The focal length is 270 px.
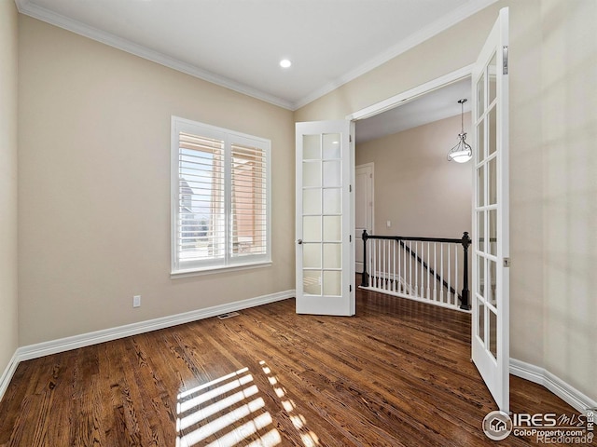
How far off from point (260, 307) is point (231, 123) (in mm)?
2494

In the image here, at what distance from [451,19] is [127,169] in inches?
132

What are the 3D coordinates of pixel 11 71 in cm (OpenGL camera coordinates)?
(-218, 116, -208)

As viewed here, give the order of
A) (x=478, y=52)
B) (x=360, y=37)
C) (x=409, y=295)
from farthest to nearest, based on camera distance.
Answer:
(x=409, y=295) → (x=360, y=37) → (x=478, y=52)

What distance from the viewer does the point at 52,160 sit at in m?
2.40

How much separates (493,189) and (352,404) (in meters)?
1.65

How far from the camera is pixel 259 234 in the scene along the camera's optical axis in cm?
389

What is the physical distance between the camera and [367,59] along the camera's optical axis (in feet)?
10.2

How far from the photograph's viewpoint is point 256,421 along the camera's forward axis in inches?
62.1

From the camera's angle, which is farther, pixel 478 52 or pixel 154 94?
pixel 154 94

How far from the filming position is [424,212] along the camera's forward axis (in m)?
5.23

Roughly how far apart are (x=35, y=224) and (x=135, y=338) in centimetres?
135

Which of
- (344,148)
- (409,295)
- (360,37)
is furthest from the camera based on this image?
(409,295)

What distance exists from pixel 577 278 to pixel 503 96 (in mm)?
1232

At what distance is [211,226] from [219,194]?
16.7 inches

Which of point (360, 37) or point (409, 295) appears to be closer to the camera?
point (360, 37)

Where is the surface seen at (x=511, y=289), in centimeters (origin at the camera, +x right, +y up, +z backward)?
(163, -50, -210)

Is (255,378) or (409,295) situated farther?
(409,295)

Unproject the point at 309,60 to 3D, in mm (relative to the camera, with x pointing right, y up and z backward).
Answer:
(123, 1866, -3146)

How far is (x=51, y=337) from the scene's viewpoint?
94.3 inches

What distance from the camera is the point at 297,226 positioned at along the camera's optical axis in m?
3.56

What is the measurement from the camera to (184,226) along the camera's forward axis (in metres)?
3.18

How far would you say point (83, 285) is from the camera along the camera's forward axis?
254 cm
